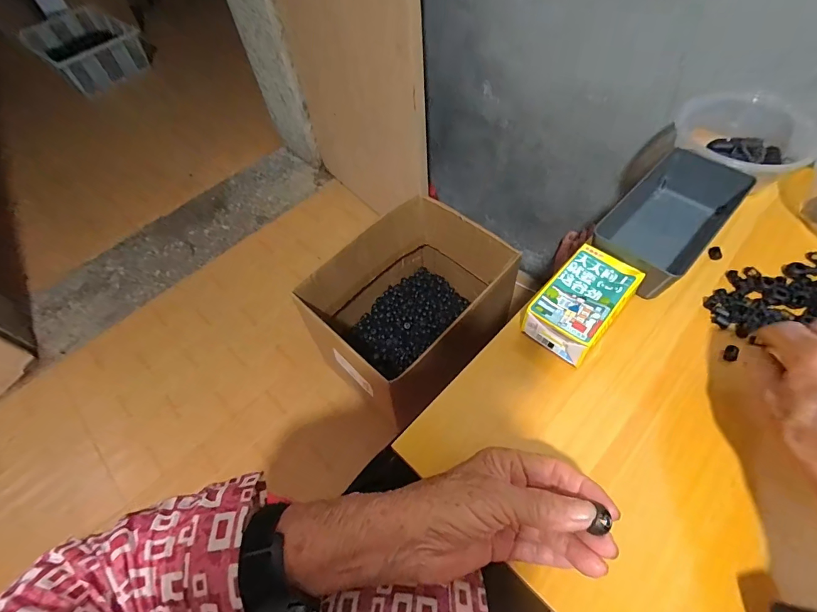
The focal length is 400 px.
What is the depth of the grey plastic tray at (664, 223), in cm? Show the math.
Edge pixels: (636, 293), (752, 176)
Real size ≈ 17.7 cm
Size in pixels = √((752 − 636)² + (293 − 176)²) = 165 px
Distance = focal length × real size / size in pixels = 400 × 17.7 / 165 = 42.9 cm
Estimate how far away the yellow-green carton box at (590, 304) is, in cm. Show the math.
Edge pixels: (614, 257), (544, 347)
Real size ≈ 11.0 cm
Size in pixels = √((614 − 544)² + (347 − 257)²) = 114 px
Distance = focal length × real size / size in pixels = 400 × 11.0 / 114 = 38.6 cm
